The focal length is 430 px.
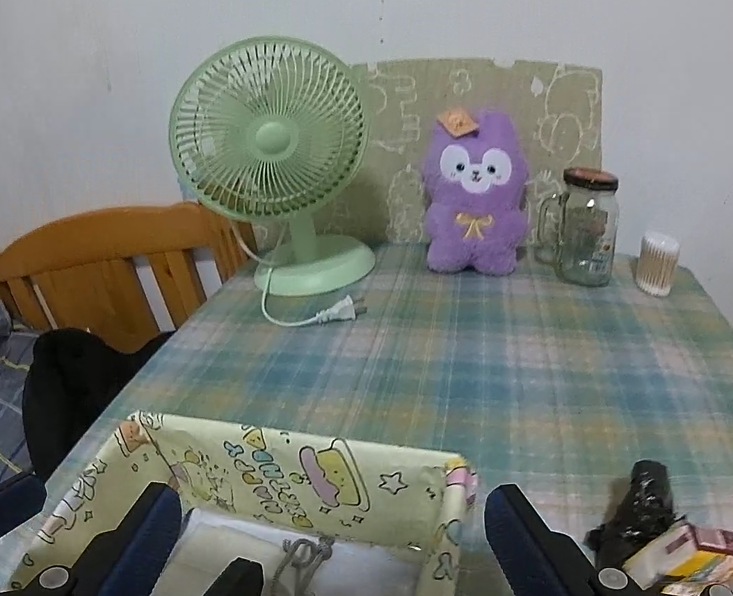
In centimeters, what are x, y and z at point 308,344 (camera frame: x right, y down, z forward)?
(-6.1, 4.9, 44.9)

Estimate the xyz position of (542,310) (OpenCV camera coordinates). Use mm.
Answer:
(202, 8, 463)

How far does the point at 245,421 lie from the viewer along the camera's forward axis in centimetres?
35.3

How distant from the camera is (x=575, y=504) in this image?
0.245m

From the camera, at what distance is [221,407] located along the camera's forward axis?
37.1 centimetres

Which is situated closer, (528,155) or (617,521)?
(617,521)

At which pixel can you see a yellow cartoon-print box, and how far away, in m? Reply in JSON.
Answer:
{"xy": [280, 480], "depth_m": 0.212}

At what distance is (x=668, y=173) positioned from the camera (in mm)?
506

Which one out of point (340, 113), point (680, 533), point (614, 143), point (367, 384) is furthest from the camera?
point (614, 143)

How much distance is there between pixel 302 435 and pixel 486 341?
27.1cm

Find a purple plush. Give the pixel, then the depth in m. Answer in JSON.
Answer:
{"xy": [475, 202], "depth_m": 0.515}

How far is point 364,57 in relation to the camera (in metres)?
0.546

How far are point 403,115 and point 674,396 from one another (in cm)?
49.0

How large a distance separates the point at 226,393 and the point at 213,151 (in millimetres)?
256

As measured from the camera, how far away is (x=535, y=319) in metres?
0.450

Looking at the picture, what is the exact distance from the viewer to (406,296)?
1.697 ft

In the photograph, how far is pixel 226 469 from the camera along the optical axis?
217mm

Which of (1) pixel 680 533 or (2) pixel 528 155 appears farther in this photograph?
(2) pixel 528 155

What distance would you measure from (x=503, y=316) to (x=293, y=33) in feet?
1.610
